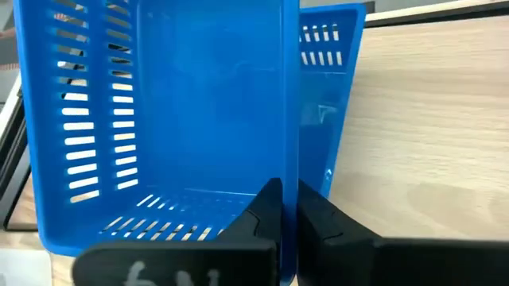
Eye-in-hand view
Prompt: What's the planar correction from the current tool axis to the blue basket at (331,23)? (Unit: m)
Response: 0.039m to the right / 0.071m up

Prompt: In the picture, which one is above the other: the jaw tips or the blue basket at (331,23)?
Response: the blue basket at (331,23)

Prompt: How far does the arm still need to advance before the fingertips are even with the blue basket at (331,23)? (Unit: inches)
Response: 3.8in

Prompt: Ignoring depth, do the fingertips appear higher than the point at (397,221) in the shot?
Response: yes

